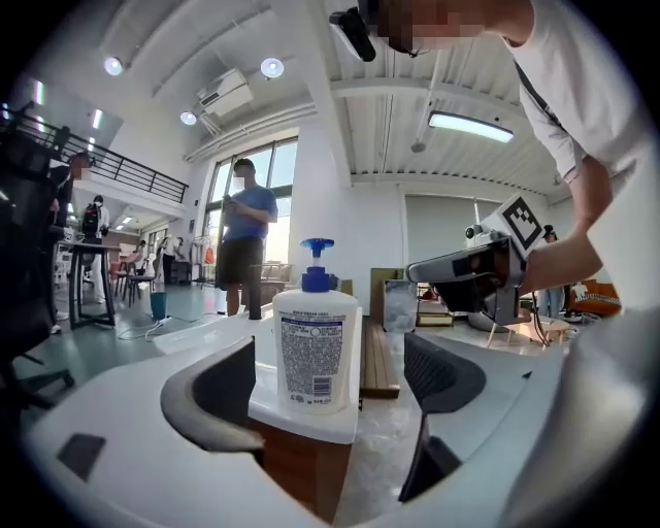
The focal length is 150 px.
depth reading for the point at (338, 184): 3.15 m.
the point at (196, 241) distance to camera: 3.79 m.
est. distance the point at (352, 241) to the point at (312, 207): 1.12 m.
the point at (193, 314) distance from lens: 1.65 m.
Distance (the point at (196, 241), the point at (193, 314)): 3.28 m.
